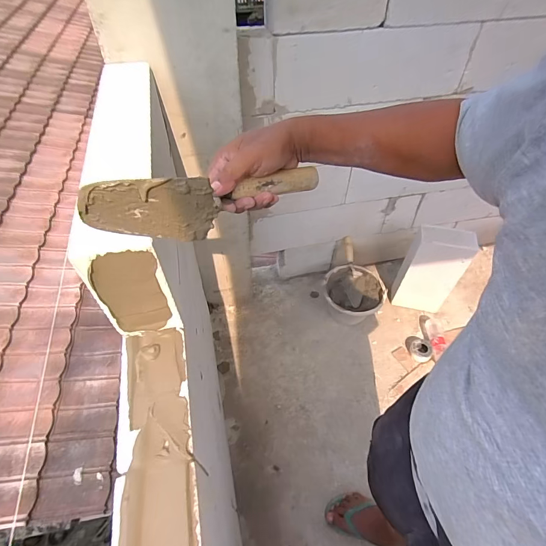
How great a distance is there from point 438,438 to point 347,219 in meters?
1.241

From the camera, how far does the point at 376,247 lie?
168.9cm

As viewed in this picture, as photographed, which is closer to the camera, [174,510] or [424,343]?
[174,510]

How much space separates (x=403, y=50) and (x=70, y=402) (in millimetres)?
2759

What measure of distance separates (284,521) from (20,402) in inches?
83.37

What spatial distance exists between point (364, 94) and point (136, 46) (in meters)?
0.671

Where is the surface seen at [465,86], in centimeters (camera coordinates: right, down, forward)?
(63.7, -61.7, 114.2)

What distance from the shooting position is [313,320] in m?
1.525

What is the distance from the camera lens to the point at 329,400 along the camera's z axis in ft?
4.291

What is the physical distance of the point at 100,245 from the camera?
16.27 inches

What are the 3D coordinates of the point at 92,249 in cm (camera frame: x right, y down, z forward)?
(-21.7, -2.9, 41.4)

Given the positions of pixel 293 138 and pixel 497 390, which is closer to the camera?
pixel 497 390

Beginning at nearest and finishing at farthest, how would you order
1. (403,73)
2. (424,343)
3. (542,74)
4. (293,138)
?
1. (542,74)
2. (293,138)
3. (403,73)
4. (424,343)

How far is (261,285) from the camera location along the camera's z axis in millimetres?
1682

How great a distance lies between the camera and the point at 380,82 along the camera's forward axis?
3.491 feet

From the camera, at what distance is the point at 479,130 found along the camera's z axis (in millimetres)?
334

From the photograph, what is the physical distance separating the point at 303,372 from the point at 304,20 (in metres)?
1.165

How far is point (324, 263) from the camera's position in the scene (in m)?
1.672

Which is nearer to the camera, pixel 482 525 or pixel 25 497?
pixel 482 525

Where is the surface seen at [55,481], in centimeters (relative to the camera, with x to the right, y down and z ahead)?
(-132.4, 126.9, 209.7)

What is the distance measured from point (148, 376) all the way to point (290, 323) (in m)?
1.034

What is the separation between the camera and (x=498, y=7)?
972mm

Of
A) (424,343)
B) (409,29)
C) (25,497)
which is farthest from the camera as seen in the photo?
(25,497)
